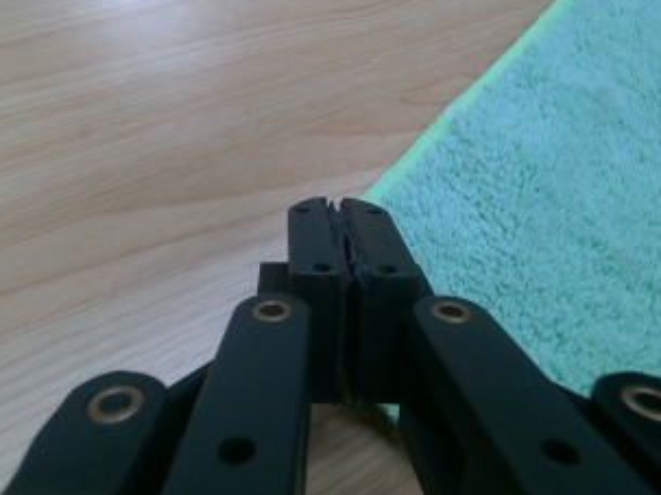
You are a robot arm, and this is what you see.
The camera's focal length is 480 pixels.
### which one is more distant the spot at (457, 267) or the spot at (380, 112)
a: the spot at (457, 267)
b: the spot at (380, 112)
b

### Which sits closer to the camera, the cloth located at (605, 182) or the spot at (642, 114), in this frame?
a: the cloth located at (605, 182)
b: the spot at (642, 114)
a

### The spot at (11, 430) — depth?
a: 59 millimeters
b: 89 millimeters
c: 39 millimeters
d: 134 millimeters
b

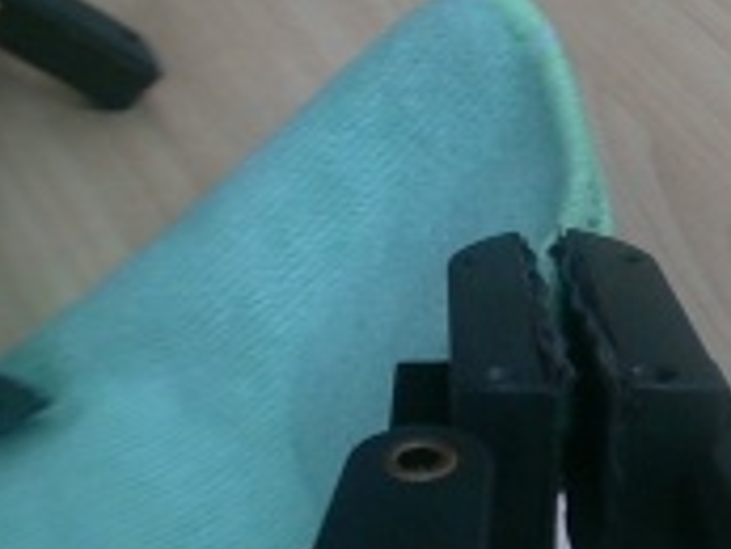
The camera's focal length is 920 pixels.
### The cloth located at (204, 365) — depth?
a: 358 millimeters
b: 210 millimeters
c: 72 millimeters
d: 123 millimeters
b

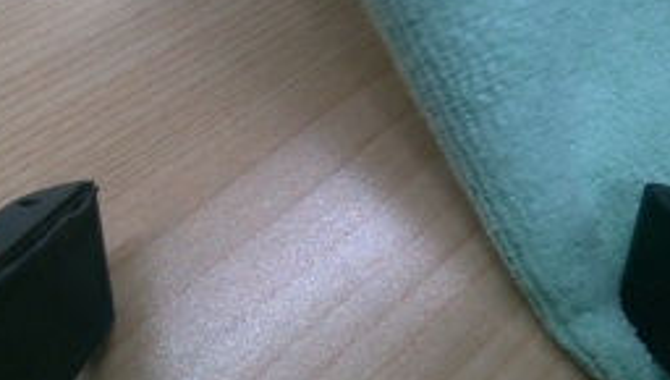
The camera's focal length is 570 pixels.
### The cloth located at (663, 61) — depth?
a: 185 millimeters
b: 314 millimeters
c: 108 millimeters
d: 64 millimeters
c

